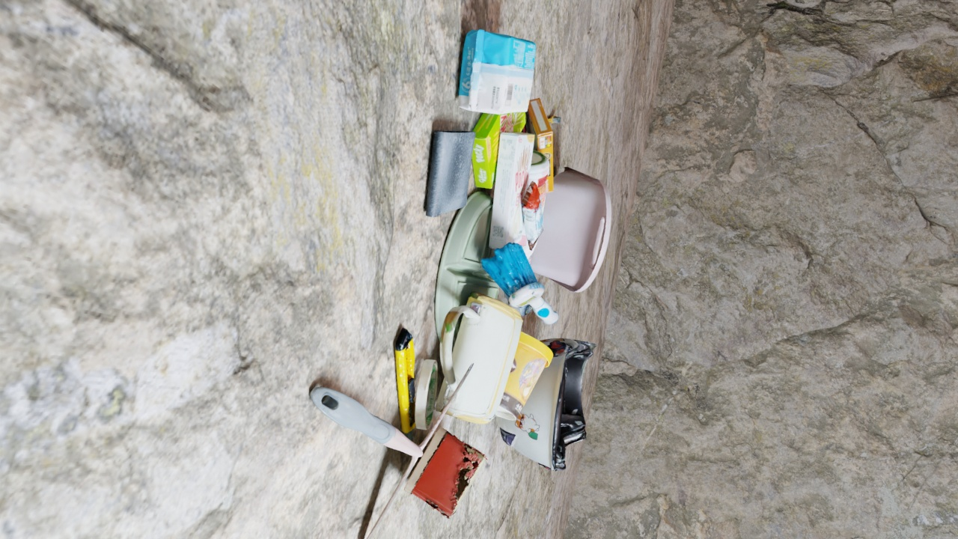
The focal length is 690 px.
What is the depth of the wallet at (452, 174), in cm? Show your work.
Opposite edges: (453, 131), (445, 213)
Physical size ≈ 9.8 cm
Size in pixels = √((453 - 445)² + (213 - 131)²) = 82 px
Distance from the camera = focal length × physical size / size in pixels = 690 × 9.8 / 82 = 82.5 cm
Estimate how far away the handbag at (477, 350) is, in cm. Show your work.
Opposite edges: (488, 296), (459, 418)
Physical size ≈ 16.2 cm
Size in pixels = √((488 - 459)² + (418 - 296)²) = 125 px
Distance from the camera = focal length × physical size / size in pixels = 690 × 16.2 / 125 = 89.4 cm
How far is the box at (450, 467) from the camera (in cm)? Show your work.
Opposite edges: (461, 441), (427, 503)
Physical size ≈ 8.9 cm
Size in pixels = √((461 - 427)² + (503 - 441)²) = 71 px
Distance from the camera = focal length × physical size / size in pixels = 690 × 8.9 / 71 = 86.5 cm
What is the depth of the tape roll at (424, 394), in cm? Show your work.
Opposite edges: (427, 358), (423, 430)
Physical size ≈ 8.9 cm
Size in pixels = √((427 - 423)² + (430 - 358)²) = 72 px
Distance from the camera = focal length × physical size / size in pixels = 690 × 8.9 / 72 = 85.3 cm
